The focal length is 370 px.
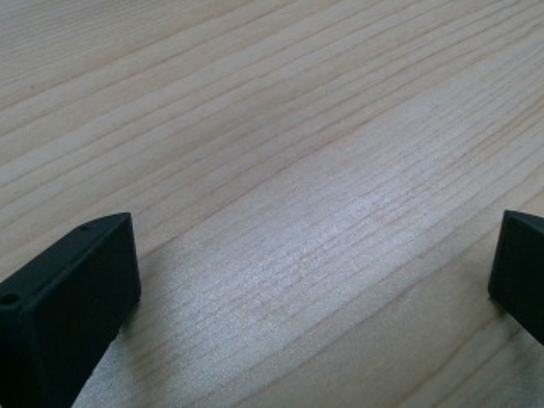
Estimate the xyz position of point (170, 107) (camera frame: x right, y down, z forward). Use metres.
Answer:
(-0.045, -0.042, 0.163)

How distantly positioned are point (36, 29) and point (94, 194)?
0.362 feet

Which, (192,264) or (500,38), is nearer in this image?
(192,264)

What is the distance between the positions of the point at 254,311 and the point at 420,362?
0.181 feet

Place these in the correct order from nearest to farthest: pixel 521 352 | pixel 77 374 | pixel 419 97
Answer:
pixel 77 374
pixel 521 352
pixel 419 97

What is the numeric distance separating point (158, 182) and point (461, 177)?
0.392 ft

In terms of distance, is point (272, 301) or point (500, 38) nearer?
point (272, 301)

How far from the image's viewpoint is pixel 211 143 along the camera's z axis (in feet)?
0.505

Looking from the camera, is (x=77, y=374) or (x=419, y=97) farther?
(x=419, y=97)

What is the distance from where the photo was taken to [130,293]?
93mm

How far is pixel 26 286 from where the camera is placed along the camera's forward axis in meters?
0.061

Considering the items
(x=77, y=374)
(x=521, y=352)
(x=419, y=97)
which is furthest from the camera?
(x=419, y=97)

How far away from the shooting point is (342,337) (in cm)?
11.9

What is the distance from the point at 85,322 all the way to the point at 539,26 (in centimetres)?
23.4

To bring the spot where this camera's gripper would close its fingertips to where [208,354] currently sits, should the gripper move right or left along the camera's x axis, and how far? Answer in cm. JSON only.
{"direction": "left", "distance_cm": 3.0}

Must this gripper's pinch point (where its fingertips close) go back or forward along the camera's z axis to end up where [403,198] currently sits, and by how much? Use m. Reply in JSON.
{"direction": "forward", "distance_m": 0.028}

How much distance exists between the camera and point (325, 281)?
127 mm

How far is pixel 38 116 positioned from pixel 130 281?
0.114m

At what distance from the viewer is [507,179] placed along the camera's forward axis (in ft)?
0.473

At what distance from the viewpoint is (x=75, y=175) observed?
14.8 centimetres

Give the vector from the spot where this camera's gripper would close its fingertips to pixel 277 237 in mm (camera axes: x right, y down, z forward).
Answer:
(-8, 4, 21)

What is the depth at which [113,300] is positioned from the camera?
8.3 cm

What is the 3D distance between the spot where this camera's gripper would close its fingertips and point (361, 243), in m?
0.030

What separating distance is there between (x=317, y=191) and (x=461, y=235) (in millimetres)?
55

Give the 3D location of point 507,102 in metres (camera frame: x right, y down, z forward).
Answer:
(0.104, -0.045, 0.162)

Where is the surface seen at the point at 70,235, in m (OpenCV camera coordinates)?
(-0.043, 0.007, 0.079)

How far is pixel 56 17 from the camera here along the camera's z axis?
0.193 m
